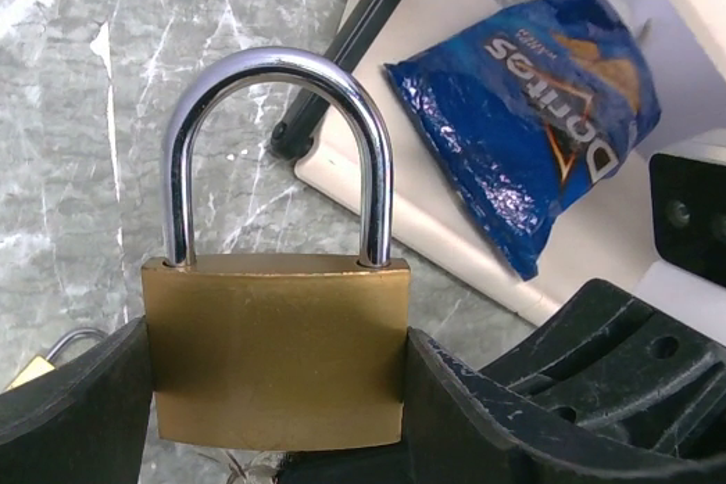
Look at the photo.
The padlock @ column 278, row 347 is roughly 5 cm across.
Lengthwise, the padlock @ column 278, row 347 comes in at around 10 cm.
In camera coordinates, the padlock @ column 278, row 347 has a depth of 13 cm.
